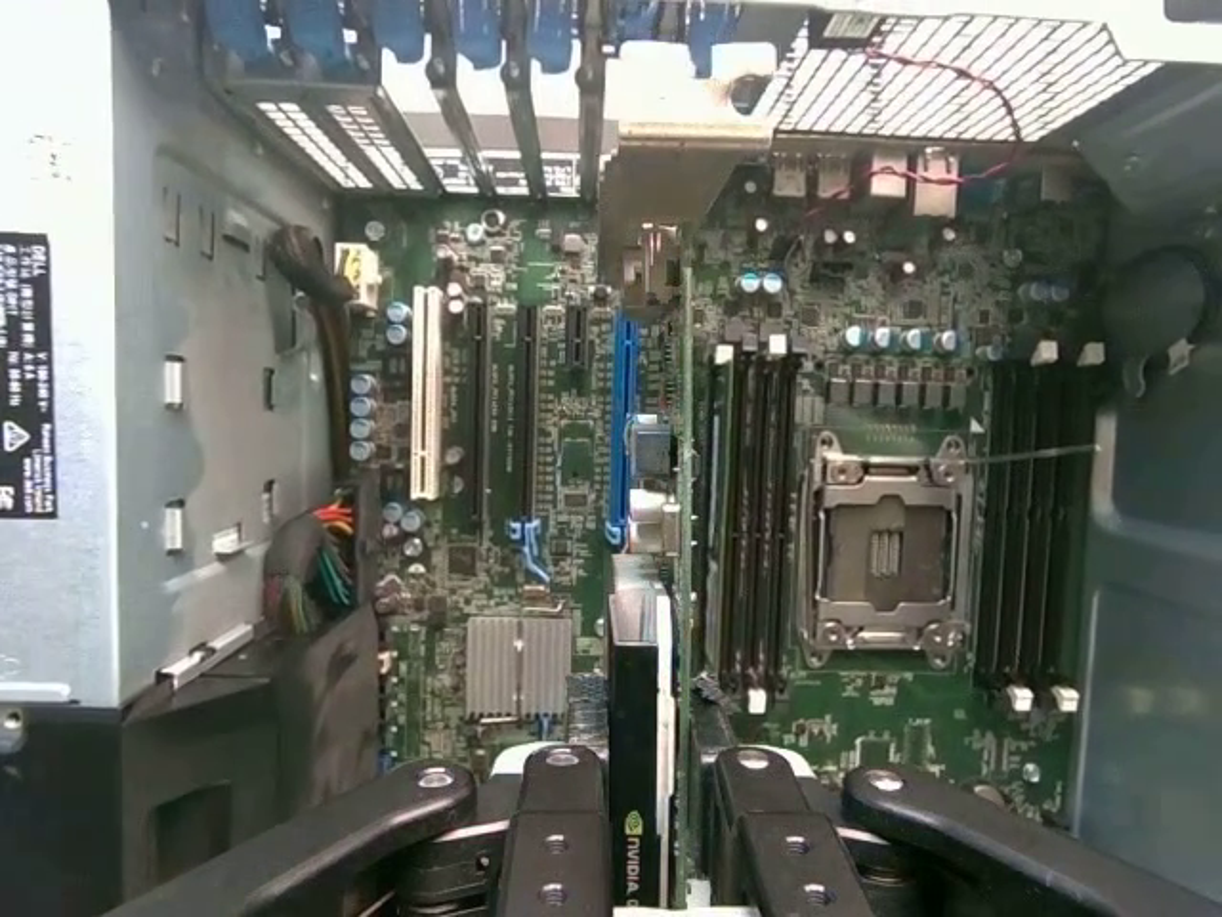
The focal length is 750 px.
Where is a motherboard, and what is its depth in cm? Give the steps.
Pixel: (892, 367)
Edges: (363, 468), (1084, 497)
Apparent size = sqrt((1084 - 363)**2 + (497 - 468)**2) = 722 px
True size ~ 31.3 cm
Depth = focal length * true size / apparent size = 750 * 31.3 / 722 = 32.5 cm
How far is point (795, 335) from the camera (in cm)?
30.7
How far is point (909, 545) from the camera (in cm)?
32.5
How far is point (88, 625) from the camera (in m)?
0.173
